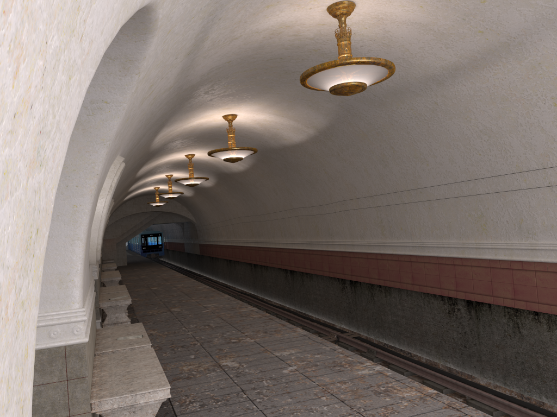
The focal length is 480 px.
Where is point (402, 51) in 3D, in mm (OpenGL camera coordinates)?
(1559, 1983, -6075)

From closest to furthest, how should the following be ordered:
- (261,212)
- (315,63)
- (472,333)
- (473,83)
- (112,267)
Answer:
(473,83), (315,63), (472,333), (261,212), (112,267)

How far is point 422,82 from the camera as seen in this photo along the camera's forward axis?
6.56 m

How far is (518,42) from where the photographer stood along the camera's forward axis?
201 inches

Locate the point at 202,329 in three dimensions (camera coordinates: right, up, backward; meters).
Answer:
(-1.34, -2.14, -8.50)

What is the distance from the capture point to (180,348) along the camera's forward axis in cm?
728

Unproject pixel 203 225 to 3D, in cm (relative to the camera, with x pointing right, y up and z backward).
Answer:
(-418, -93, -2697)

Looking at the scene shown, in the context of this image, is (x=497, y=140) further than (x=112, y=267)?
No

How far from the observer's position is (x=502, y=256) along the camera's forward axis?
22.9ft

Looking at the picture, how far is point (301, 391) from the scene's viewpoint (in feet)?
16.4

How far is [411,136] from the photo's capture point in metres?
7.78

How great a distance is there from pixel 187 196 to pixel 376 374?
2038cm

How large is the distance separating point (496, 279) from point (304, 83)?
4266mm

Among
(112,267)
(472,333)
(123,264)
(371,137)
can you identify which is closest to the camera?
(472,333)

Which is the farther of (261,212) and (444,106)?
(261,212)

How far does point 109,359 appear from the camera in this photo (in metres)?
4.93

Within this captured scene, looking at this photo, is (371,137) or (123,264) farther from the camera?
(123,264)

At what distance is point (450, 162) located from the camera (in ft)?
24.4

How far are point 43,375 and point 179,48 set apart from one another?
2.72m

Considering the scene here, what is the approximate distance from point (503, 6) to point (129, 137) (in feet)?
13.4

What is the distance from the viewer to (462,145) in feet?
23.0

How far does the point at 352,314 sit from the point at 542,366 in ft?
17.7

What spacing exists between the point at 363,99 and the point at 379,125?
671 millimetres
